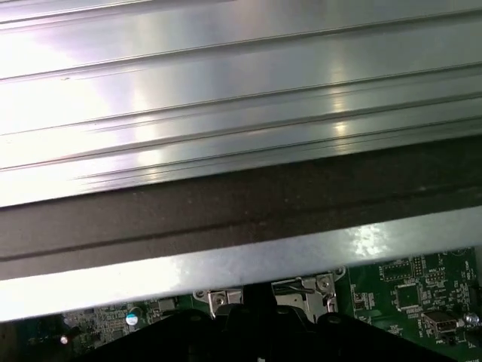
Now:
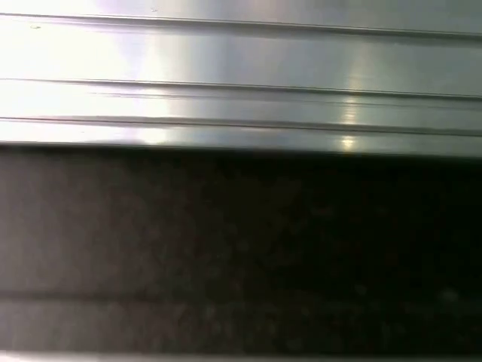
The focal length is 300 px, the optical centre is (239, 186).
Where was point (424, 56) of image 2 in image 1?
[399, 42]
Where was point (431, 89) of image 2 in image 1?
[411, 68]
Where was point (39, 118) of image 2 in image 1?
[82, 156]
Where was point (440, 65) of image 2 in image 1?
[414, 46]
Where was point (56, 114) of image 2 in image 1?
[96, 149]
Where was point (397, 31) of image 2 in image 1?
[372, 25]
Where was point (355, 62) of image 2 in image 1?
[342, 57]
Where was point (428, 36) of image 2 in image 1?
[399, 24]
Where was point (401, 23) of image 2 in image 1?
[375, 17]
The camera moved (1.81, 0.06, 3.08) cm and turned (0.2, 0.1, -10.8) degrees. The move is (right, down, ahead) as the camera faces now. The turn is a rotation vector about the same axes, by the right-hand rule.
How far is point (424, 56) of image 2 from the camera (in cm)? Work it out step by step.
Same point in image 1: (399, 42)
Lens distortion: small
Corrected for the turn = (399, 42) rotated by (-0.2, -0.1, 10.8) degrees = (422, 76)
Disparity in y = 76 - 56 = 20 px
Pixels from centre = 76 - 186 = -110 px
Depth = (focal length × move down - pixels from centre × move ahead) / disparity = (300 × 0.06 - (-110) × 3.08) / 20 = (18 - (-338.8)) / 20 = 356.8 / 20 = 17.8 cm
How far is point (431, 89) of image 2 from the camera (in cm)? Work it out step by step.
Same point in image 1: (411, 68)
Lens distortion: small
Corrected for the turn = (411, 68) rotated by (-0.2, -0.1, 10.8) degrees = (429, 103)
Disparity in y = 103 - 89 = 14 px
Pixels from centre = 103 - 186 = -83 px
Depth = (focal length × move down - pixels from centre × move ahead) / disparity = (300 × 0.06 - (-83) × 3.08) / 14 = (18 - (-255.64)) / 14 = 273.64 / 14 = 19.5 cm
